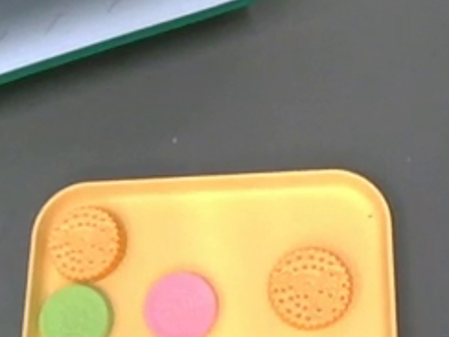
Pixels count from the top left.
A cursor meant for the pink round at pixel column 183, row 301 was placed on the dotted orange round at pixel column 310, row 286 by mistake. Which direction, as seen in this photo, corrects it: left or right?
Answer: Left
If a bug swapped left and right in a detector, which object would it wrongly call the right one, the green round at pixel column 76, row 313 or the dotted orange round at pixel column 310, row 286?
Answer: The green round
Imagine wiping the image blank with a sideways stroke beginning at the right border. Does the green round at pixel column 76, row 313 vanish ahead of the centre point?
Answer: No
